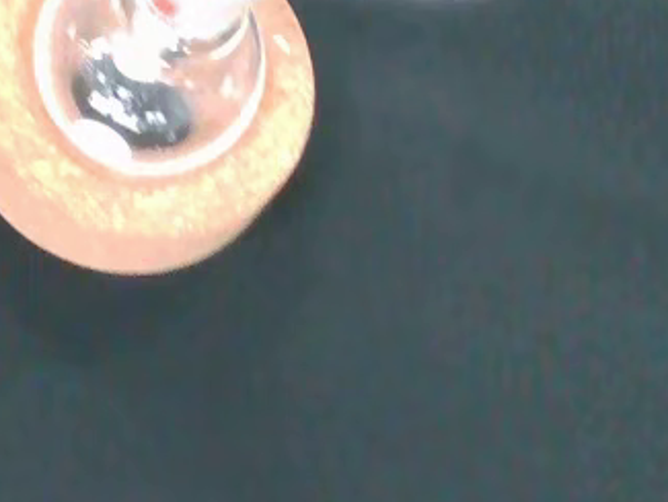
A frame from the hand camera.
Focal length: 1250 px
### Is the spot at pixel (652, 321) out past 0.2 metres from the camera?
[A] No
[B] Yes
[B]

### Quick one: depth of the spot at pixel (101, 124)?
[A] 0.435 metres
[B] 0.264 metres
[B]

### how far apart the spot at pixel (438, 221) and the spot at pixel (418, 52)
[A] 0.047 metres
[B] 0.024 metres
[A]

### Distance of the spot at pixel (370, 313) from the lens?
[A] 0.215 metres
[B] 0.311 metres
[B]

### How far do you reckon the spot at pixel (260, 486) is from the spot at pixel (370, 313)?
[A] 0.015 metres
[B] 0.051 metres
[C] 0.028 metres
[D] 0.009 metres
[B]

